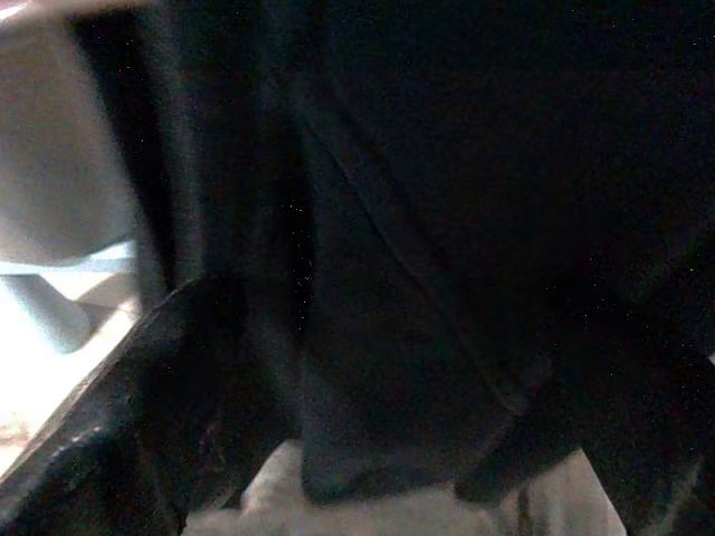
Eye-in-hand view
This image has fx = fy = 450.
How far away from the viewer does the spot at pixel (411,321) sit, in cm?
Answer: 10.2cm, roughly.
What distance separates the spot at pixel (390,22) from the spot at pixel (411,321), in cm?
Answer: approx 6.0cm
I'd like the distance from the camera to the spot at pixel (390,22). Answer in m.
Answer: Around 0.067m.
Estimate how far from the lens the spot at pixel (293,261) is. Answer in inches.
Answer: About 3.8in.
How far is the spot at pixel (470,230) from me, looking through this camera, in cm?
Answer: It's roughly 8.7cm from the lens.
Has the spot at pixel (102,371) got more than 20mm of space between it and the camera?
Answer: Yes
